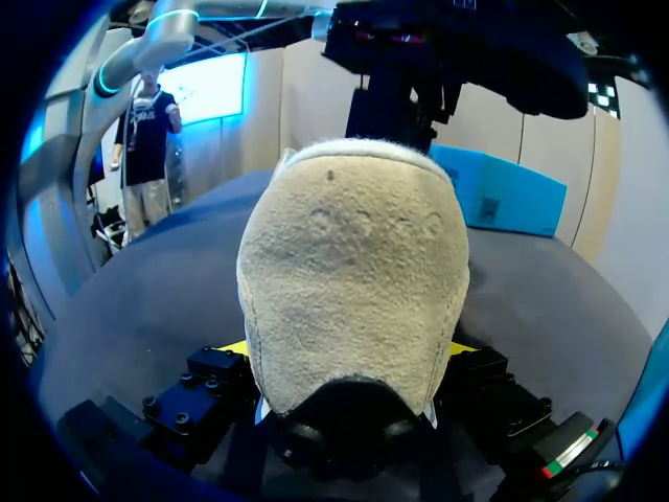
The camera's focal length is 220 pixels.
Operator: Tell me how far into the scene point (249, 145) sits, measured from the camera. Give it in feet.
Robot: It's 5.7 feet away.
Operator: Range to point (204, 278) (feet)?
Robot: Its depth is about 0.7 feet.
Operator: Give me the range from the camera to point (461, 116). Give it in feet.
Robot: Roughly 4.5 feet.
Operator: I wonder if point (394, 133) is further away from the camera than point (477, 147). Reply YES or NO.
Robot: NO.
